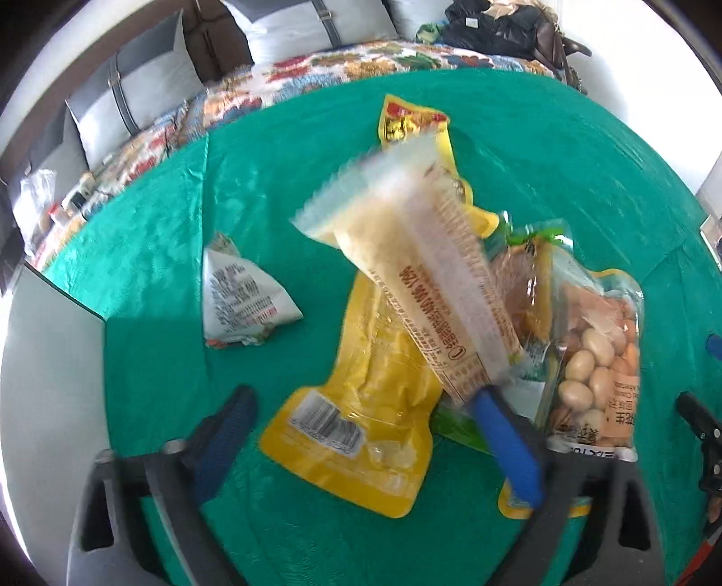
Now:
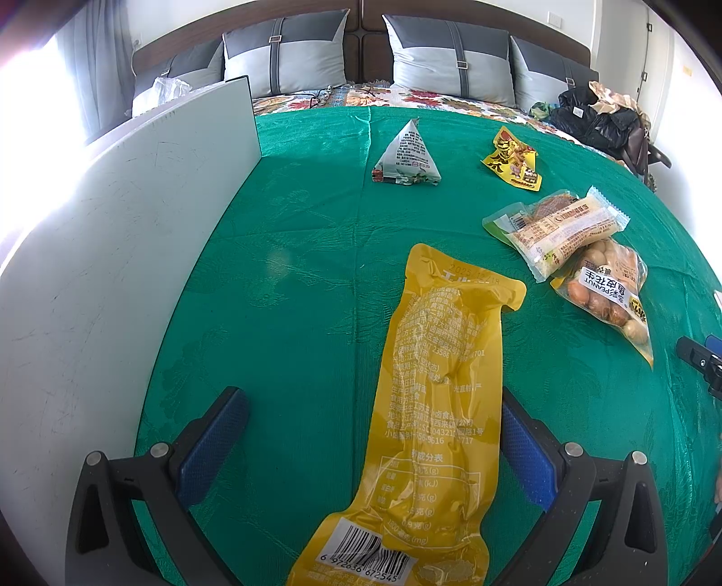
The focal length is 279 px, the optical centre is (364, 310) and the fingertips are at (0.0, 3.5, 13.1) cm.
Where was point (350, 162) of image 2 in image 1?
[186, 307]
